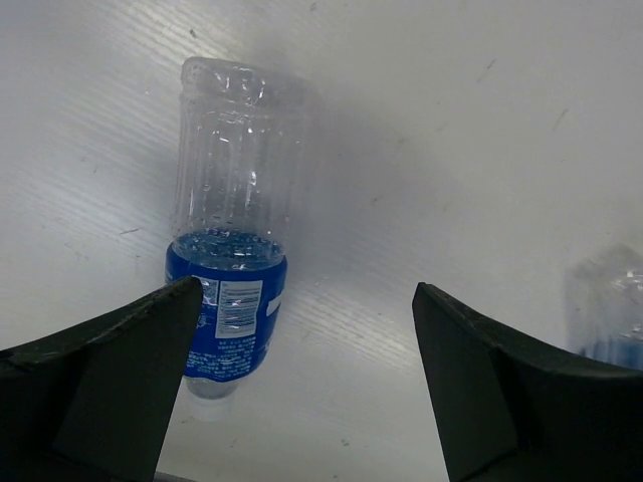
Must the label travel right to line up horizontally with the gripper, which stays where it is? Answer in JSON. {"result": true}
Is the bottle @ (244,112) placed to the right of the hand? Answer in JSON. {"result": false}
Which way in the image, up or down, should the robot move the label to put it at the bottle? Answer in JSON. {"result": "up"}
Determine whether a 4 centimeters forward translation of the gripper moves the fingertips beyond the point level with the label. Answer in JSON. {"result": true}
